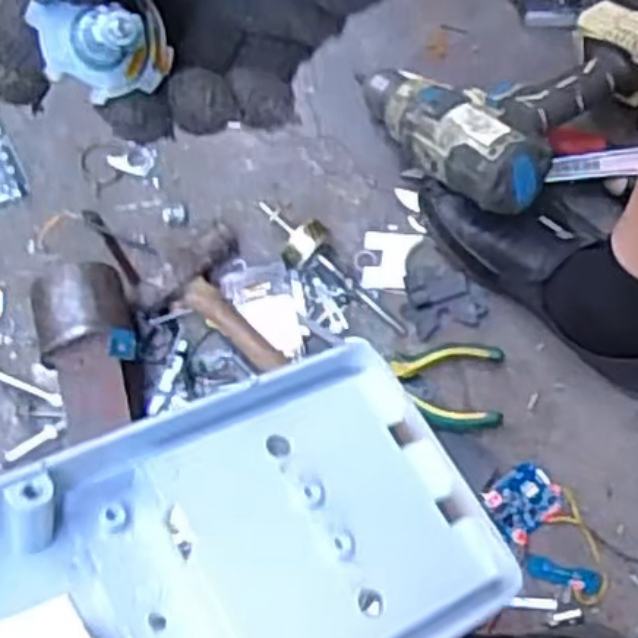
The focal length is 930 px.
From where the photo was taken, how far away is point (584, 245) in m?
0.702

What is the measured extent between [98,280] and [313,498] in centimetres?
56.0

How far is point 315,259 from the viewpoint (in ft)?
2.638

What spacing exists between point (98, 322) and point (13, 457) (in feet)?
0.464

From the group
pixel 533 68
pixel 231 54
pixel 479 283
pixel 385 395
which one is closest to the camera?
pixel 385 395

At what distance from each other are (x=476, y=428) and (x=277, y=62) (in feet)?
1.475

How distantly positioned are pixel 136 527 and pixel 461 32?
2.381 feet

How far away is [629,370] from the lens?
690mm

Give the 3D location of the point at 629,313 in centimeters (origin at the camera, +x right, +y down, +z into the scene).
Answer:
(23.1, -0.4, 68.1)

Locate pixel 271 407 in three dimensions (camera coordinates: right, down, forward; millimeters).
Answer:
(-12, 23, 243)

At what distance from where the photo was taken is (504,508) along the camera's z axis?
0.714 m

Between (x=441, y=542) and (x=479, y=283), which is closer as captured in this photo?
(x=441, y=542)

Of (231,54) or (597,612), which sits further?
(597,612)

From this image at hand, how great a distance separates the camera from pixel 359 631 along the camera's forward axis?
0.709ft

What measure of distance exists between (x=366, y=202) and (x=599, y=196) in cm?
20.3

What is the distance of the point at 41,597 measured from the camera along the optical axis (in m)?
0.227

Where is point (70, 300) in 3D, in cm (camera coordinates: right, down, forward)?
(-19.4, -1.4, 74.2)

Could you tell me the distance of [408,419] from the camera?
25.1 cm

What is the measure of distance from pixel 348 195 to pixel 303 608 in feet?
2.096

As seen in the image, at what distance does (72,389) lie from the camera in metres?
0.749

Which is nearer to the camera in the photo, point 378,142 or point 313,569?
point 313,569

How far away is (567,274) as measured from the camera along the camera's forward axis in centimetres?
69.4

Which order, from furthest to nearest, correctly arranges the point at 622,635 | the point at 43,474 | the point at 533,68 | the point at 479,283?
the point at 533,68 > the point at 479,283 > the point at 622,635 > the point at 43,474
